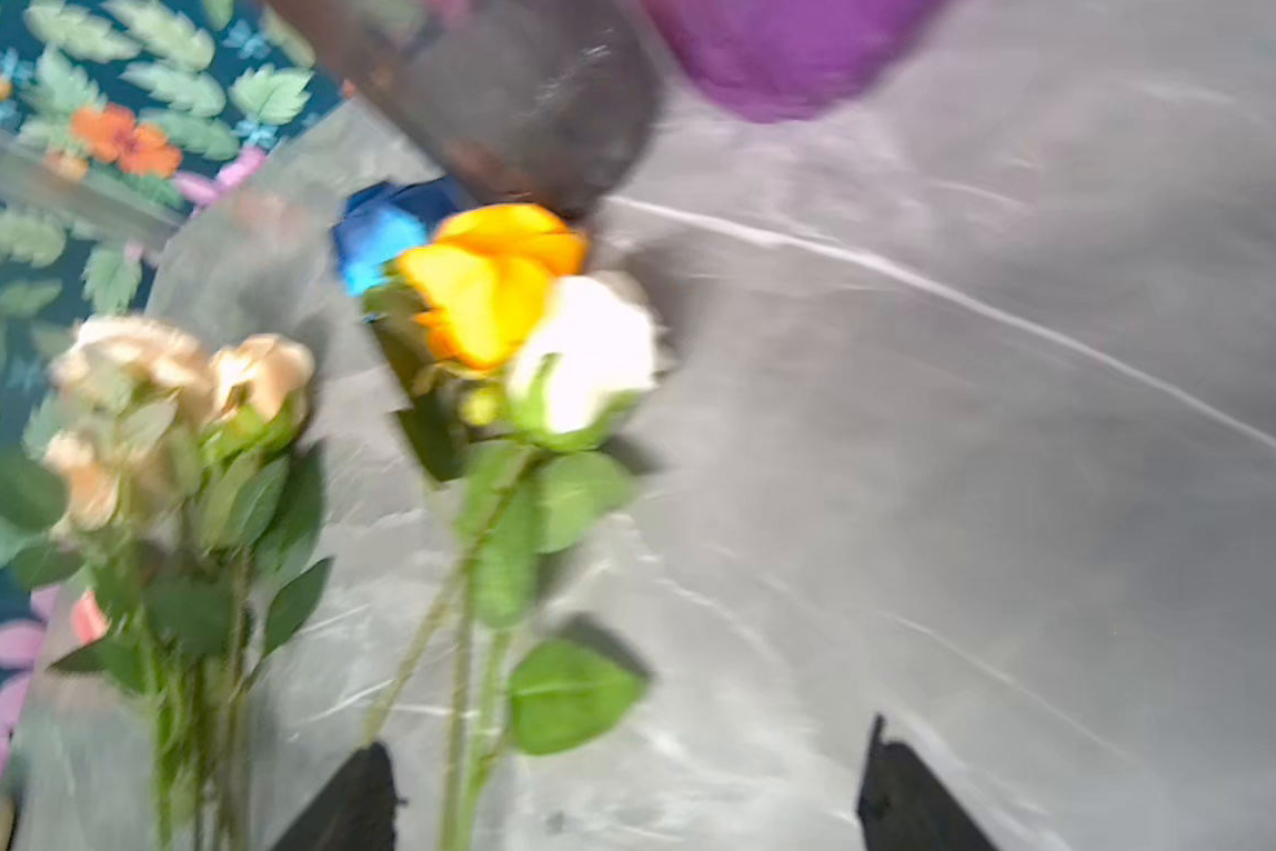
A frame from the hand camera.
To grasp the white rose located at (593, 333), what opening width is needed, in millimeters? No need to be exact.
55 mm

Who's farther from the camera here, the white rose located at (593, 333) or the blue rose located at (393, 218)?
the blue rose

